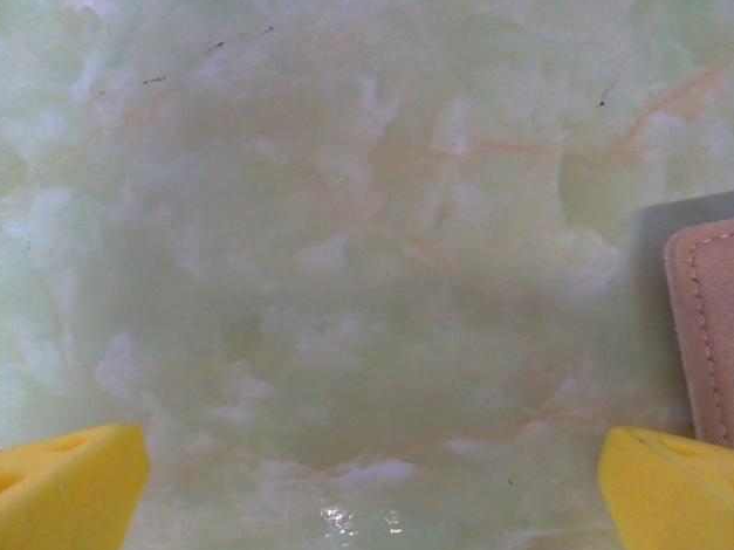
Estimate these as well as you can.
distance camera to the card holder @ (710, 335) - 0.09 m
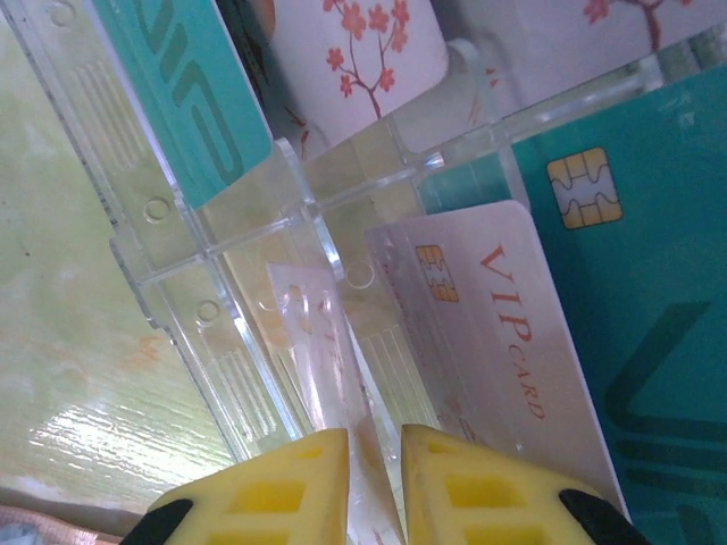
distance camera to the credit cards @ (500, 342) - 0.07 m
